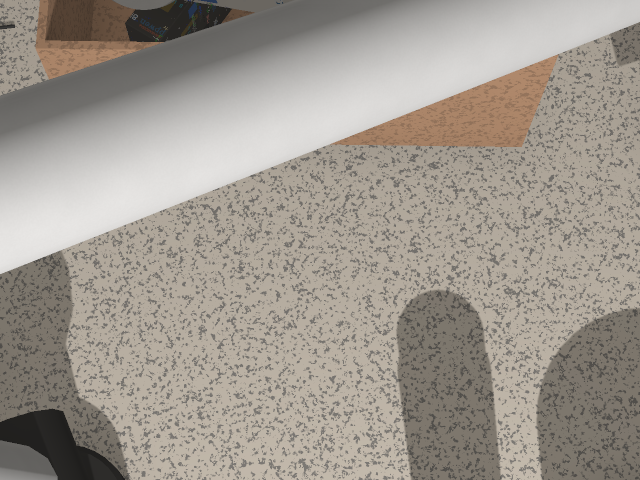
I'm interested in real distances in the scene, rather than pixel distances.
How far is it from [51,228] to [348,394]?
0.588 metres

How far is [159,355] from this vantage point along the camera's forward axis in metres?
1.024

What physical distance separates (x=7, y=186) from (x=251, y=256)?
0.617m

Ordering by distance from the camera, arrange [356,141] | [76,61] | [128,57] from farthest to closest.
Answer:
[356,141] → [76,61] → [128,57]

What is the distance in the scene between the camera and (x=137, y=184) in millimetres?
465

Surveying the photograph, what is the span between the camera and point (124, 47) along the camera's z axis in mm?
924

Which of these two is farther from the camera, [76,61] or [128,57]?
[76,61]

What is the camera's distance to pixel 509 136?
3.491 ft

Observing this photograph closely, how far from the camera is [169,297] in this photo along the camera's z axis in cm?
104.0

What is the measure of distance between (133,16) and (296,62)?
1.816 ft

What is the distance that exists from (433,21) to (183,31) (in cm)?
55.0

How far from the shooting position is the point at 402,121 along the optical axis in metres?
1.038

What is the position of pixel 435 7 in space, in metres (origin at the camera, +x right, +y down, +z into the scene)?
(0.048, -0.096, 0.527)

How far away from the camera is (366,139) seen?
3.522ft

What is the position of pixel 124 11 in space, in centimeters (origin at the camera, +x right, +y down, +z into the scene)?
(-17.2, -20.2, 112.1)

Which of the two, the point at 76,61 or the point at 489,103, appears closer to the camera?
the point at 76,61

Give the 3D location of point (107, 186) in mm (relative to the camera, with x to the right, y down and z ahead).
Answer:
(-77, -19, 458)

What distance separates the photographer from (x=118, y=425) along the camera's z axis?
1.006 m

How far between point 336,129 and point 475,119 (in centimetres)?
53.2

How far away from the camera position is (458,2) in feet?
1.747

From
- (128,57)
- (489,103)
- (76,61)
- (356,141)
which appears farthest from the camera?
(356,141)

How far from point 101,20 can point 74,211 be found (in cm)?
69.7
